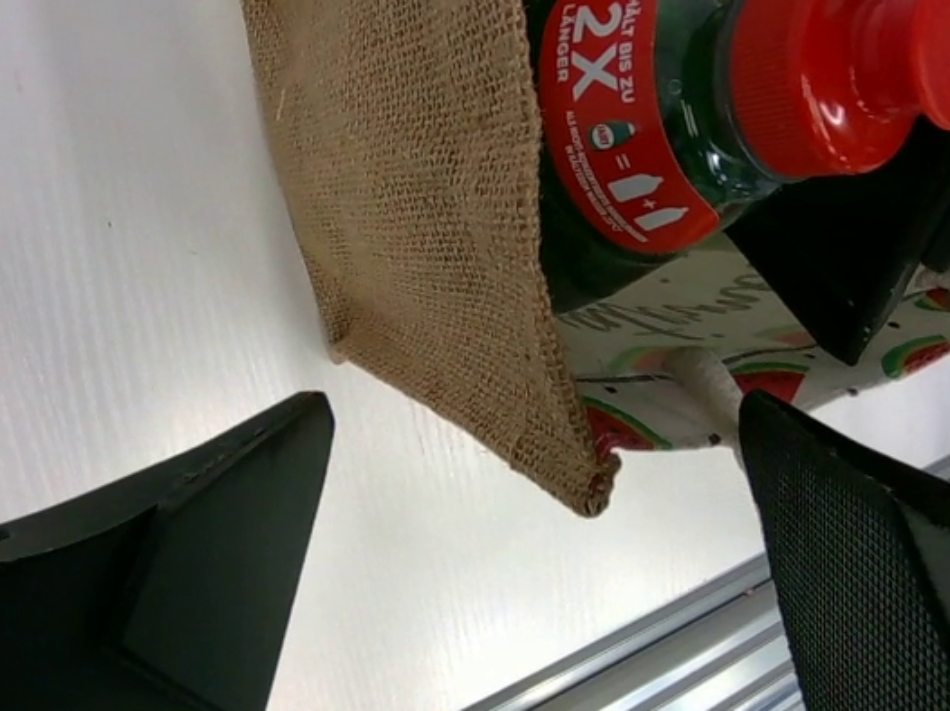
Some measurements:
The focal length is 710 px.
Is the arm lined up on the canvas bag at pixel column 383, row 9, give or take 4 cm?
nope
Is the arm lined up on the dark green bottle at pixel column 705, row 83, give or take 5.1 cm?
nope
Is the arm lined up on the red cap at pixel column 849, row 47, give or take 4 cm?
nope
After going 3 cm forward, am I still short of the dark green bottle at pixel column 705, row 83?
nope
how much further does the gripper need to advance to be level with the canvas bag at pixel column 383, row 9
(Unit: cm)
The canvas bag at pixel column 383, row 9 is 6.1 cm ahead.
